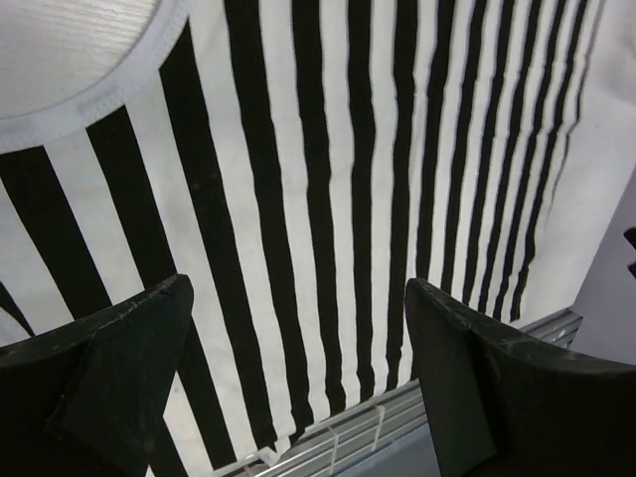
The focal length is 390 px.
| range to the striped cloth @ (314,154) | 25.0 centimeters |
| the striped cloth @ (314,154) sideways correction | right: 0.7 centimeters |
